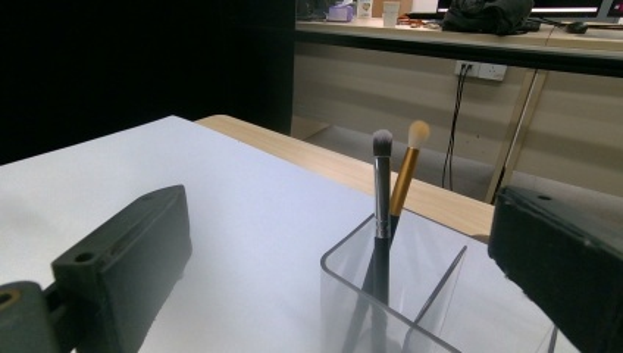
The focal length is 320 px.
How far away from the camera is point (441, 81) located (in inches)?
50.70

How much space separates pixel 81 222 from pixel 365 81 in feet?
4.497

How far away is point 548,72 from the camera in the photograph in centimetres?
108.0

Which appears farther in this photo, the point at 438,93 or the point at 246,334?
the point at 438,93

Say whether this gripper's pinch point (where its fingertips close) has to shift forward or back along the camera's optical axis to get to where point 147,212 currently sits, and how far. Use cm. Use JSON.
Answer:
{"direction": "back", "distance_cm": 4.6}

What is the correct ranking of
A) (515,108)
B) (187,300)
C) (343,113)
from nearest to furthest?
(187,300), (515,108), (343,113)

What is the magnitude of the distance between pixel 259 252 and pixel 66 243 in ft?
0.584

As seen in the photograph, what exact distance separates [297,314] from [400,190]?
125mm

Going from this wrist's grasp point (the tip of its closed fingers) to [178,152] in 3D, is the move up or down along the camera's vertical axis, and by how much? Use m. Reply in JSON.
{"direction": "up", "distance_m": 0.041}

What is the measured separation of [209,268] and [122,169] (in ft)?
0.760

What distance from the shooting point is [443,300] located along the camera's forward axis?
0.139 metres

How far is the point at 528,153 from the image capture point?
122.8 cm

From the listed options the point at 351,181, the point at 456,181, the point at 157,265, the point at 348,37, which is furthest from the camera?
the point at 456,181

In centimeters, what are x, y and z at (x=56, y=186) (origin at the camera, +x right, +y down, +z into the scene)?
(-30.1, 1.2, 37.4)

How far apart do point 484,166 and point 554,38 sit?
534 millimetres

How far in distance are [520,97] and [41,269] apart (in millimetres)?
1381

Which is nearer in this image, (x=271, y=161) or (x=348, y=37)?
(x=271, y=161)

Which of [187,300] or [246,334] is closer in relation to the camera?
[246,334]

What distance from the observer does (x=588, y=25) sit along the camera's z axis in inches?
46.21

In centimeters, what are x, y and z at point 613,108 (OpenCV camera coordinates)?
(97.2, -21.8, 102.1)

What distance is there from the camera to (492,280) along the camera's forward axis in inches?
5.95

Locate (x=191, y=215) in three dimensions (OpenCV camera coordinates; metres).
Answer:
(-0.122, 0.040, 0.327)

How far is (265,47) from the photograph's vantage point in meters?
1.312

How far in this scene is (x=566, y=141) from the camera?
113.7 cm

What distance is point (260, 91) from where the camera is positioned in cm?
142.8

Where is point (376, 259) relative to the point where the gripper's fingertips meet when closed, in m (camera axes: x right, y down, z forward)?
(0.024, 0.035, 0.048)

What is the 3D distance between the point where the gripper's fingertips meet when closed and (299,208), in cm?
22.9
